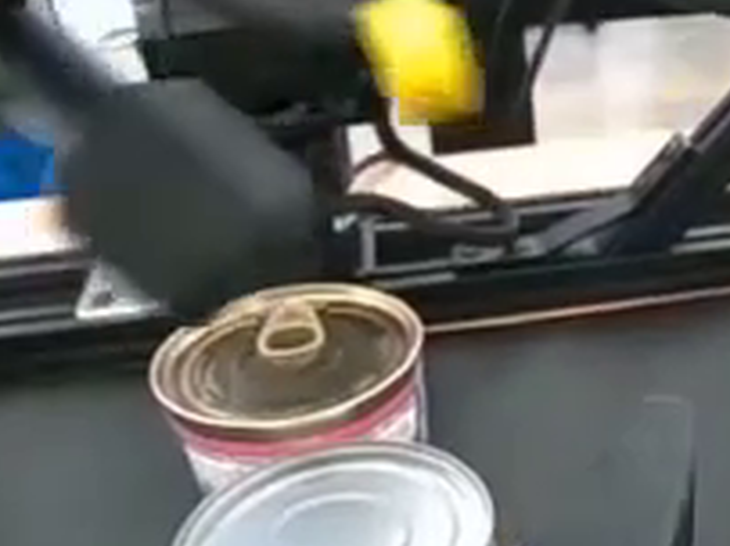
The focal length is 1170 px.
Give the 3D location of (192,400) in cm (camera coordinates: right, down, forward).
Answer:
(-5.0, 3.9, 37.5)

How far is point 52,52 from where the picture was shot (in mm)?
221

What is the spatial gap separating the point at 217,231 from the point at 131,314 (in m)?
0.275

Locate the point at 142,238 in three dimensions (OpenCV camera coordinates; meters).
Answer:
(-0.037, -0.006, 0.212)

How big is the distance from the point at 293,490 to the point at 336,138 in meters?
0.167

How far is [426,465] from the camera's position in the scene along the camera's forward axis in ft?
1.126

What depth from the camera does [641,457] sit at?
0.294 feet

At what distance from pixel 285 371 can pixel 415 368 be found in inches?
1.70

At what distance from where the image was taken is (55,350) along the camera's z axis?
48.8 cm

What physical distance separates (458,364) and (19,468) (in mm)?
158

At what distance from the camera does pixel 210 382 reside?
1.255ft

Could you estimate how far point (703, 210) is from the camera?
494 mm

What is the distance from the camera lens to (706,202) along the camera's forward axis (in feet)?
1.621

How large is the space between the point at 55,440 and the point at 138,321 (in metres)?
0.057

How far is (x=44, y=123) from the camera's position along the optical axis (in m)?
0.217

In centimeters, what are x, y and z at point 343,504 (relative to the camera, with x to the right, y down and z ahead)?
(-0.5, 6.5, 33.4)

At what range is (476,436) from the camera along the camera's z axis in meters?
0.410
